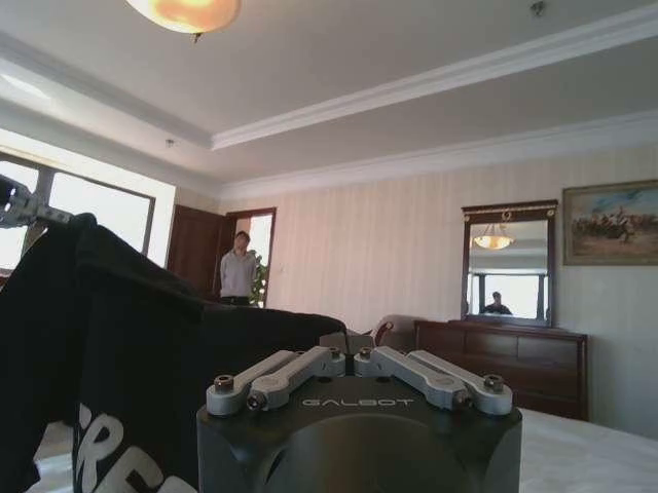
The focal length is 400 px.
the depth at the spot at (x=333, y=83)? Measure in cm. 308 cm
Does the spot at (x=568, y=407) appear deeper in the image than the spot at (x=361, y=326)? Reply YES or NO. NO
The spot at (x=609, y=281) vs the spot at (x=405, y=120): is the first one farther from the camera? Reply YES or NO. NO
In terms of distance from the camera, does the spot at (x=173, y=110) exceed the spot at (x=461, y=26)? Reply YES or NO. YES
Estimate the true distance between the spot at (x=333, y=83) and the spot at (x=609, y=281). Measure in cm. 250 cm
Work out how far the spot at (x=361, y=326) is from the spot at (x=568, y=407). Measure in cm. 190 cm
